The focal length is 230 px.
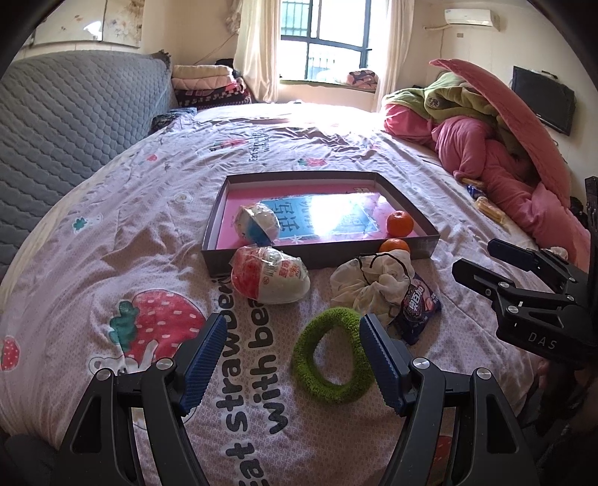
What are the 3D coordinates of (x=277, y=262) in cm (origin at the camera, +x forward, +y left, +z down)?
(20.0, 1.6, 0.5)

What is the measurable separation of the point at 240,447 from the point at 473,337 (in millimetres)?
257

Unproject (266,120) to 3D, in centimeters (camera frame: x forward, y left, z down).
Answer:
(83.7, 12.2, -56.7)

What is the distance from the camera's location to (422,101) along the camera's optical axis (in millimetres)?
790

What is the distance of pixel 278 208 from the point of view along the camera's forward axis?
0.366m

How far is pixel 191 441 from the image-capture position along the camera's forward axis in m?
0.121

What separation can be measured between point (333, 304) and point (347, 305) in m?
0.014

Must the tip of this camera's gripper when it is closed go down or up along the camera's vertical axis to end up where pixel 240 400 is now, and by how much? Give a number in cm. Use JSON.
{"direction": "down", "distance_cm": 8.0}

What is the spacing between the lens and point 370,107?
2.544 m

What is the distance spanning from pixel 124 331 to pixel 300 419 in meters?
0.193

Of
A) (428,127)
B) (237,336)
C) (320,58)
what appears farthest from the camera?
(320,58)

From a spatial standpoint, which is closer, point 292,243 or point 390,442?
point 390,442

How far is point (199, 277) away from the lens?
0.245 meters

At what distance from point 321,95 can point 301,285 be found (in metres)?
3.013

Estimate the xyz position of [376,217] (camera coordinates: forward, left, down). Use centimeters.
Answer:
(35.2, -13.0, -6.4)

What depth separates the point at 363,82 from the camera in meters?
2.267

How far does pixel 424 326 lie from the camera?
0.199 m

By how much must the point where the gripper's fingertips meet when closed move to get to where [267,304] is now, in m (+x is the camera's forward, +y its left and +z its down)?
(0.090, 0.028, 0.012)

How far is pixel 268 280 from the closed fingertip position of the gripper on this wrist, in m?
0.069

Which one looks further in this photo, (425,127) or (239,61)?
(239,61)

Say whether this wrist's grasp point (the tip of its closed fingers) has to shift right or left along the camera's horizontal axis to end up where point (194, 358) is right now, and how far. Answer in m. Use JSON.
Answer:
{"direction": "left", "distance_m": 0.040}

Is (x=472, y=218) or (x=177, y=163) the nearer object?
(x=472, y=218)

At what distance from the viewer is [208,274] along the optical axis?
0.831 feet

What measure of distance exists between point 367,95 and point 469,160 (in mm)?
2667

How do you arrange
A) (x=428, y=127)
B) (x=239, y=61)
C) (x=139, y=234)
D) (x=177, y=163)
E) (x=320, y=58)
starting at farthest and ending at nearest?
(x=320, y=58)
(x=239, y=61)
(x=428, y=127)
(x=177, y=163)
(x=139, y=234)

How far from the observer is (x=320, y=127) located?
30.90 inches

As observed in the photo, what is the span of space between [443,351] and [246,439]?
19.8cm
